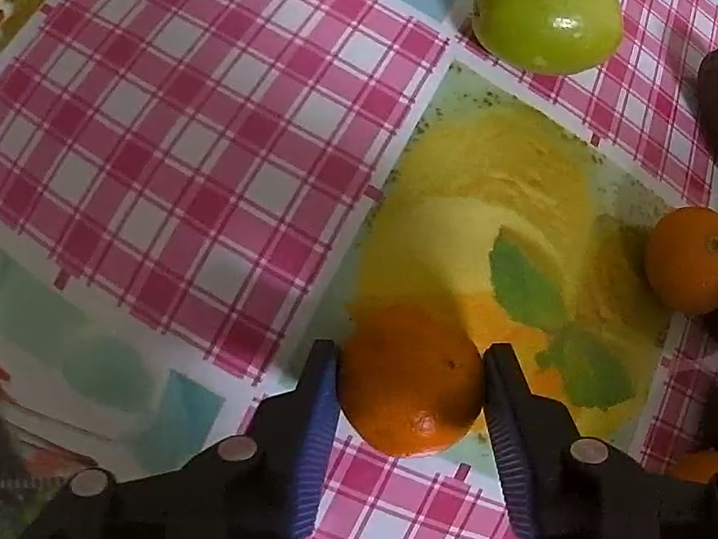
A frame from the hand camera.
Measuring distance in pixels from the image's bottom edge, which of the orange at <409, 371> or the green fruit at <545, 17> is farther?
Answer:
the green fruit
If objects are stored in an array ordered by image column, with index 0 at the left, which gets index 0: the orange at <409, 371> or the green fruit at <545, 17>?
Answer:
the orange
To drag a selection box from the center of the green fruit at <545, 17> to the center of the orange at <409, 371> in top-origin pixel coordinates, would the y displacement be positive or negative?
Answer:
positive
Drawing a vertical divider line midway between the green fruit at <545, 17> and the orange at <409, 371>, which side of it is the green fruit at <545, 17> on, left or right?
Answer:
right
